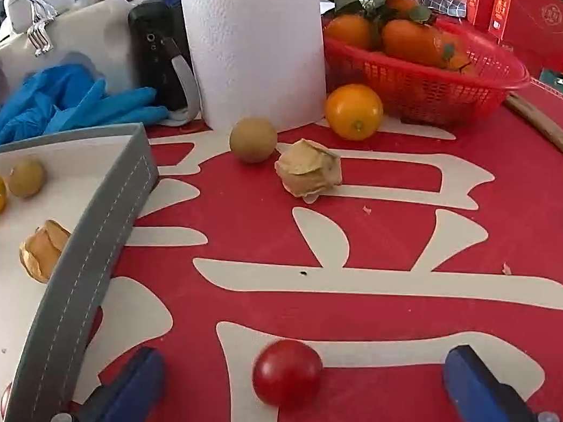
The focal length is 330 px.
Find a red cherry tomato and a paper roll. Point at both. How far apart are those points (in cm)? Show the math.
Red cherry tomato: pixel (286, 373), depth ≈ 9.6 cm
Paper roll: pixel (253, 26), depth ≈ 13.7 cm
Gap across the image ≈ 15.3 cm
Depth gap = 13.7 - 9.6 = 4.1 cm
Distance = √(gap across the image² + depth gap²) = √(15.3² + 4.1²) = 15.8 cm
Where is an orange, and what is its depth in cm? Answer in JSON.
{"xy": [354, 108], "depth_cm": 16.7}
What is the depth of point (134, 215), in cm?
15.0
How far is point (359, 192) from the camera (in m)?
0.16
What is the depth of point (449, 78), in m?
0.15
